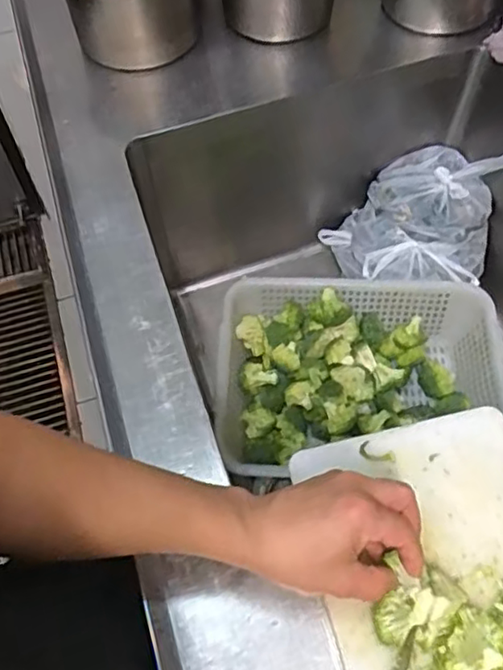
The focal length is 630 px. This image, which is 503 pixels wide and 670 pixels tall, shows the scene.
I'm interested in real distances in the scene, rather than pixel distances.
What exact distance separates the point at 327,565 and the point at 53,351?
51.58 inches

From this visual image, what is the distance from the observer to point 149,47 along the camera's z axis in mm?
796

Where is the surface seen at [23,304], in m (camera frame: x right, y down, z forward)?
(-0.614, -0.083, 1.668)

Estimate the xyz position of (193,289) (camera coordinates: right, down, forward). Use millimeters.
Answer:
(-100, -79, 1076)

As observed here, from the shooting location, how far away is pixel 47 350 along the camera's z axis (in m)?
1.624

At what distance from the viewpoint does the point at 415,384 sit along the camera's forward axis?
3.273 feet

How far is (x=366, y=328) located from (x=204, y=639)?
0.577 meters

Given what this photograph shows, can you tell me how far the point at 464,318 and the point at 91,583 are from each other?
733 mm

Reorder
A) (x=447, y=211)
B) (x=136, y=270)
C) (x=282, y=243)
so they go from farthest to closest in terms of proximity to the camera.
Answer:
(x=282, y=243) > (x=447, y=211) > (x=136, y=270)

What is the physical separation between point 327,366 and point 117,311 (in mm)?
390

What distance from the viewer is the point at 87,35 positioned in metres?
0.772

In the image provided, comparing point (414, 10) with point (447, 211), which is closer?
point (414, 10)

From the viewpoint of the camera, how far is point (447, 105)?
0.906 metres

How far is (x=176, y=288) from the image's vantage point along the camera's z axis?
1.068 metres

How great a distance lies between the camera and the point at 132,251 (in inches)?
26.78

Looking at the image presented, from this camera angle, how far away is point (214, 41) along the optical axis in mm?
846

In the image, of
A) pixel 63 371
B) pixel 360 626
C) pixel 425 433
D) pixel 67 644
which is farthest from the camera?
pixel 63 371

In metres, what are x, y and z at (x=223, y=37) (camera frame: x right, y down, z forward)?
(-0.039, -0.419, 0.847)

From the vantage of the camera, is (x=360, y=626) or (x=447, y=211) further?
(x=447, y=211)

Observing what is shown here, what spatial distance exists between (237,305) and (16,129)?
866 mm

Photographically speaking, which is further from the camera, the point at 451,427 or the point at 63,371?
the point at 63,371

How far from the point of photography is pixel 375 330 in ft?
3.216

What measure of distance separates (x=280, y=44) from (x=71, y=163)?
1.115 feet
